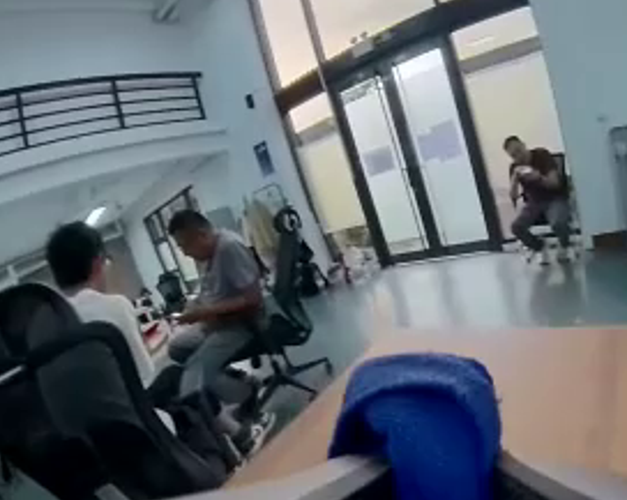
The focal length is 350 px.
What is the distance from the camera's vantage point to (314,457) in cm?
45.2

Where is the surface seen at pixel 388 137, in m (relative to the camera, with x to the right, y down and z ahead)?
(0.868, -1.416, 4.211)

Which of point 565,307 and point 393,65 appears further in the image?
point 393,65

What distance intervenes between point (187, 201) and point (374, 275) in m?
4.242

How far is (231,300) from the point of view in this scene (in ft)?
6.209

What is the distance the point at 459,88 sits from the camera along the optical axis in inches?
133.60

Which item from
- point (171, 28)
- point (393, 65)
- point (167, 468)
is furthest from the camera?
point (171, 28)

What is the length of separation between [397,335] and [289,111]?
197.21 inches

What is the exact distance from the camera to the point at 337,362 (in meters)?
2.477

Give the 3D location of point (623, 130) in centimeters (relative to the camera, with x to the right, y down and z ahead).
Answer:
(248.8, -111.7, 209.2)

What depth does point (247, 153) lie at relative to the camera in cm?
545.3

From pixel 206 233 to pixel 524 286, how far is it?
2.347 meters

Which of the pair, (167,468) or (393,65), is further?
(393,65)

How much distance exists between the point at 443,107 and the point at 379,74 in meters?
0.959

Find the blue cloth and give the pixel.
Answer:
(418,489)

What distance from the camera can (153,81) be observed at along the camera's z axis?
17.581ft

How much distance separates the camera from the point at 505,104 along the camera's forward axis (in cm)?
309.8

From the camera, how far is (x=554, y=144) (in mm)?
2834
